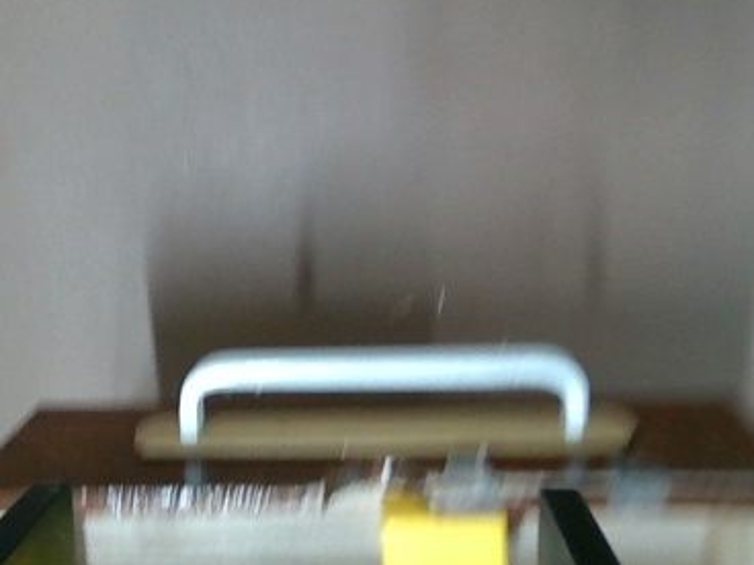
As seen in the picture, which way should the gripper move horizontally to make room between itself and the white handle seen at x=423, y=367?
Left
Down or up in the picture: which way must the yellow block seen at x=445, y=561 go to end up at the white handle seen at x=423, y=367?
Up
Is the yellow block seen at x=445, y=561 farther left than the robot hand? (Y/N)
N
